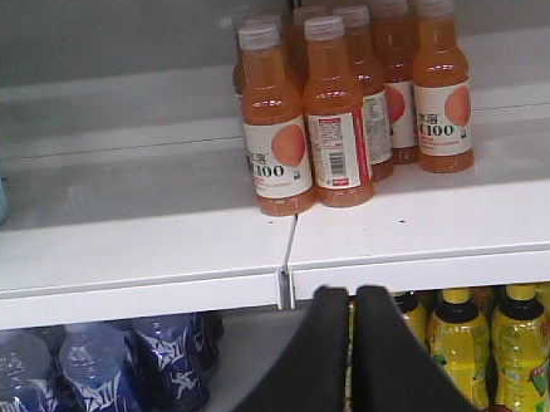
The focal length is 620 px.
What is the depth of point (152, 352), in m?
0.777
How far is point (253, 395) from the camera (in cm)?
7.9
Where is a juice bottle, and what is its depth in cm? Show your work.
Pixel: (441, 63)
Edges: (415, 85), (468, 82)
Apparent span = sqrt((468 - 415)^2 + (85 - 82)^2) = 53 px
Actual span: about 5.8 cm
Distance = focal length * actual span / apparent span = 620 * 5.8 / 53 = 67.8 cm
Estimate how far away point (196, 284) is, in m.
0.572
